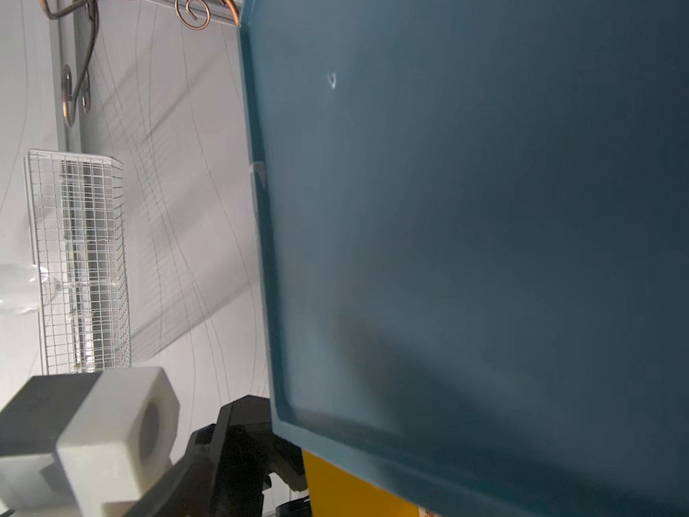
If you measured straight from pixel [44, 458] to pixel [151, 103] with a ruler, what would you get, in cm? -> 63.2 cm
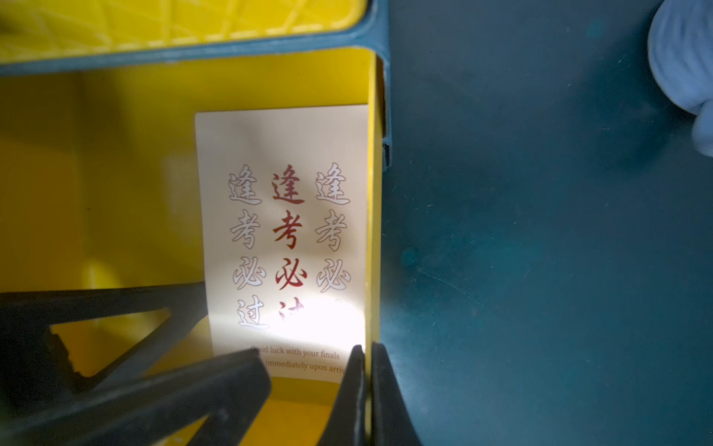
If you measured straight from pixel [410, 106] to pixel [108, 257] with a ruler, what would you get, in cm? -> 24.5 cm
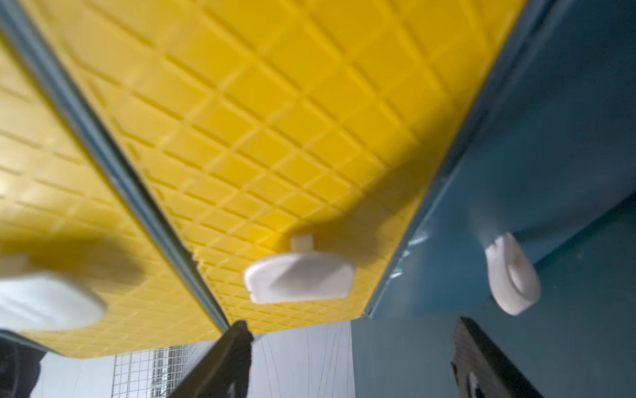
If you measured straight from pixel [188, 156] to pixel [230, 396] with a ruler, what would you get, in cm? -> 6.1 cm
